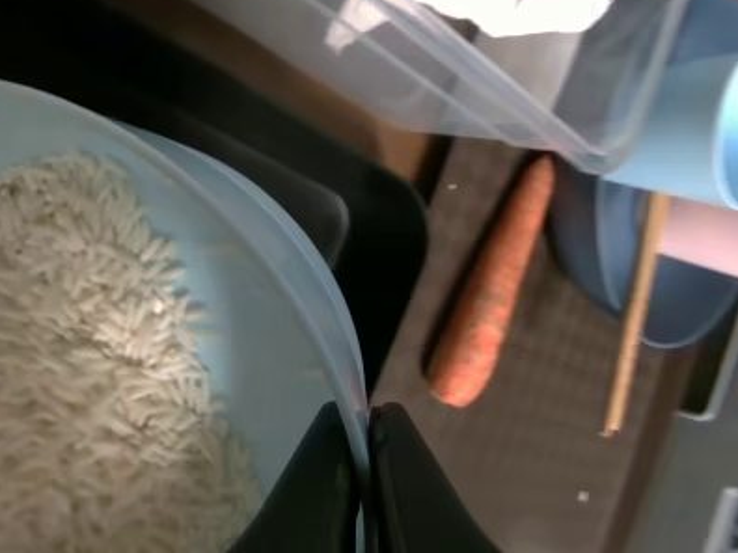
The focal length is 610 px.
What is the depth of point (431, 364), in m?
0.291
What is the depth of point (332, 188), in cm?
24.9
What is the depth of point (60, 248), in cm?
11.3
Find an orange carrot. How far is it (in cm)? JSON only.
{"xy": [476, 330], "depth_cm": 27.8}
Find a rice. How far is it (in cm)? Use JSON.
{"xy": [34, 434], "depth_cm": 11.3}
